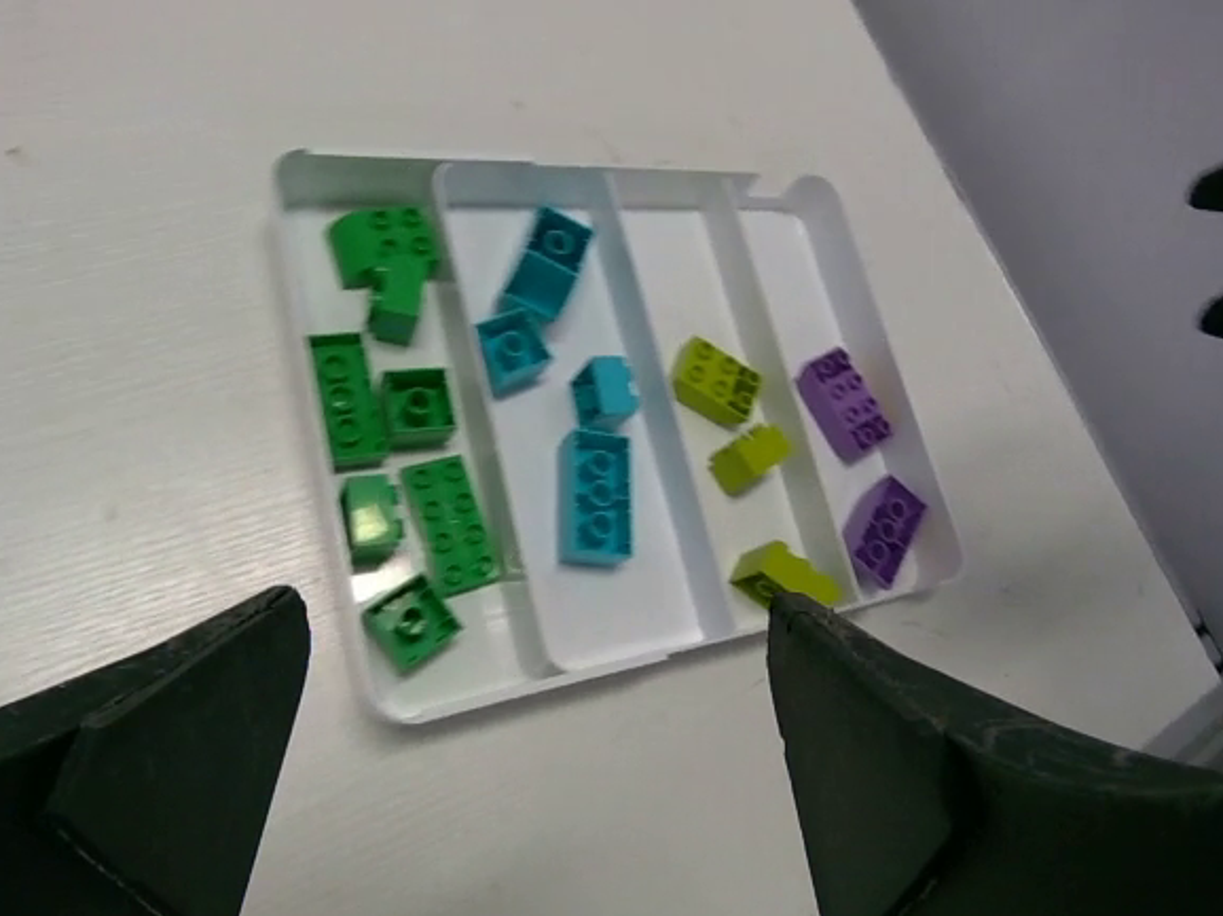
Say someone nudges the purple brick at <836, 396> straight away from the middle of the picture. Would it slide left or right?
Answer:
right
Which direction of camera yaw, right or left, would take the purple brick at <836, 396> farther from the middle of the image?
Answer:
left
